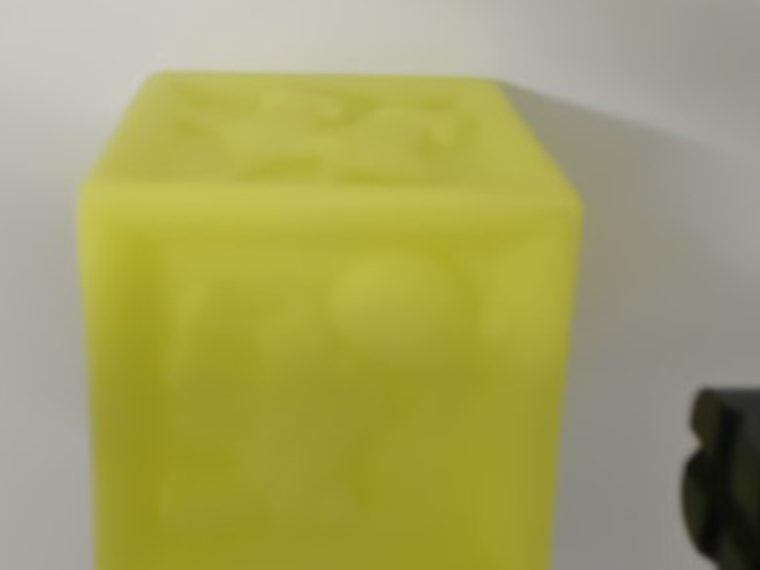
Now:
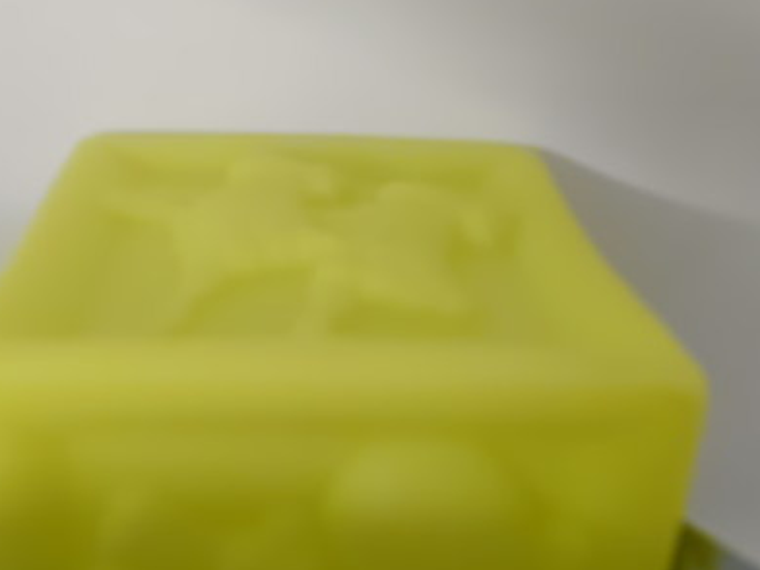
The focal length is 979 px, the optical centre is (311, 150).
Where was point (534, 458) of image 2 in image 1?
[464, 265]
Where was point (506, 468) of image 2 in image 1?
[446, 272]
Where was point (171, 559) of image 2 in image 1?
[219, 339]
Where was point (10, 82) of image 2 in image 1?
[82, 31]
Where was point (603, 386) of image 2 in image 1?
[510, 216]
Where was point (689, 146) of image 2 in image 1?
[602, 80]
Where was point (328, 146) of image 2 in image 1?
[326, 79]
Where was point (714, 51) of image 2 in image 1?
[620, 6]
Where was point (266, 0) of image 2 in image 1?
out of view
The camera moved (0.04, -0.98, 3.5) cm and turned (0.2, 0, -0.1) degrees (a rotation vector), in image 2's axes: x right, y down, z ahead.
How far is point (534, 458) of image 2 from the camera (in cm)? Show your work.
Same point in image 1: (464, 265)
Lens distortion: small
With the camera's turn undone = (464, 265) rotated by (-0.2, 0, 0.1) degrees = (464, 269)
Parallax in y = 269 - 458 = -189 px
Pixels from centre = 269 - 150 = 119 px
Depth = (focal length * move down - pixels from centre * move ahead) / parallax = (979 * (-0.98) - 119 * 3.5) / (-189) = (-959.42 - 416.5) / (-189) = -1375.92 / (-189) = 7.3 cm
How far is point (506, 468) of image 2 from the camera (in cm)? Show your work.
Same point in image 1: (446, 272)
Lens distortion: small
With the camera's turn undone = (446, 272) rotated by (-0.2, 0, 0.1) degrees = (446, 276)
Parallax in y = 276 - 468 = -192 px
Pixels from centre = 276 - 150 = 126 px
Depth = (focal length * move down - pixels from centre * move ahead) / parallax = (979 * (-0.98) - 126 * 3.5) / (-192) = (-959.42 - 441) / (-192) = -1400.42 / (-192) = 7.3 cm
